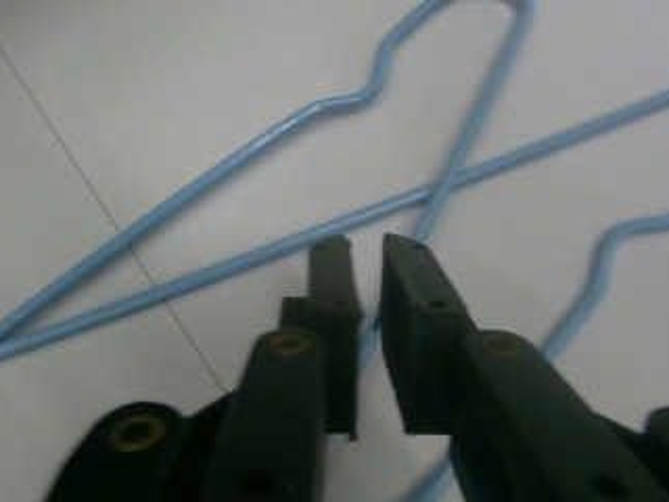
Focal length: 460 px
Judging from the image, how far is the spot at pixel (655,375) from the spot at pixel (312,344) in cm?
12.2 centimeters
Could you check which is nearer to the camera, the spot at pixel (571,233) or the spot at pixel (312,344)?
the spot at pixel (312,344)
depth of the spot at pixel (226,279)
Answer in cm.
14.0 centimeters
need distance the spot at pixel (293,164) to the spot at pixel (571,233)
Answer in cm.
9.2 centimeters
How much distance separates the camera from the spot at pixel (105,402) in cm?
13.0 centimeters
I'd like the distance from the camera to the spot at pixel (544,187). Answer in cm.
15.0 centimeters
